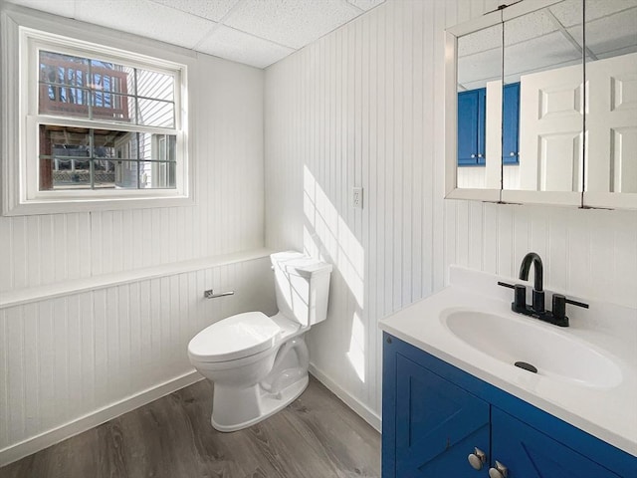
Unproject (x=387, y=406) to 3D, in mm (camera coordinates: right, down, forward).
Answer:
(239, 580, 1198)

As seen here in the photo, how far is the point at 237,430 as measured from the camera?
73.3 inches

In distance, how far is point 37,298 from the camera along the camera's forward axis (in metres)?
1.69

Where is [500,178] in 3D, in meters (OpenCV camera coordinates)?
(0.66, -0.22, 1.25)

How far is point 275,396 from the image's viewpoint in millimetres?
2100

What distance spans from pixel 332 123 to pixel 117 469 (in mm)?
2085

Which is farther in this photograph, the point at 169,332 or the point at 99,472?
the point at 169,332

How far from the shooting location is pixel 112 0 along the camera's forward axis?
5.53 ft

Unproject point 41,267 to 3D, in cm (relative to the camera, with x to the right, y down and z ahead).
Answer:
(-149, 15, 186)

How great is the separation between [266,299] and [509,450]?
1.95 metres

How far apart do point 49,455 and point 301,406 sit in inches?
50.3

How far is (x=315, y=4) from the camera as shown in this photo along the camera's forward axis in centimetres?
170

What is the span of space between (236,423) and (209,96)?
6.87 feet

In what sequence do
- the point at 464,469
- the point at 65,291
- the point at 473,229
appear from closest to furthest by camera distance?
the point at 464,469 < the point at 473,229 < the point at 65,291

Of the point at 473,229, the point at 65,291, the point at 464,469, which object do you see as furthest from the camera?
the point at 65,291

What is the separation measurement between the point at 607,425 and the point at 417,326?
521 millimetres

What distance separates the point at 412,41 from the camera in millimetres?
1581

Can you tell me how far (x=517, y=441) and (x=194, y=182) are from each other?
224cm

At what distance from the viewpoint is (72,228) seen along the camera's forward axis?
1948mm

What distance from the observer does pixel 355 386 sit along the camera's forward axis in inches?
79.7

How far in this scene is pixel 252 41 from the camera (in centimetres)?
215

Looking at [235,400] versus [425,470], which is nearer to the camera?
[425,470]

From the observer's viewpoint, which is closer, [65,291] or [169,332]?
[65,291]
